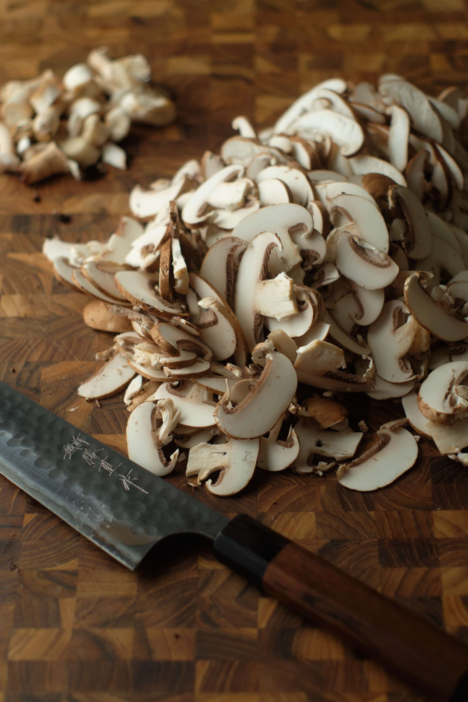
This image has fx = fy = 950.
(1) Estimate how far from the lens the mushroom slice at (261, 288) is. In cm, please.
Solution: 42.1
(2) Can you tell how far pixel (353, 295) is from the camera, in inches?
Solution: 17.1
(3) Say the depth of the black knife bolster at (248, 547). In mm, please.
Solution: 366
